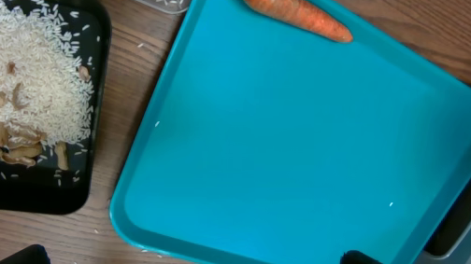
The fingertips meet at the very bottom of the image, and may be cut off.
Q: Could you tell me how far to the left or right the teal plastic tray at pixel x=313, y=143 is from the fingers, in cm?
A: 13.3 centimeters to the right or so.
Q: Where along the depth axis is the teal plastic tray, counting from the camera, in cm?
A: That's 33.9 centimeters.
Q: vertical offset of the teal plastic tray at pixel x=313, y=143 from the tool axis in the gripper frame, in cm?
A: It's 6.5 centimeters down in the gripper's frame.
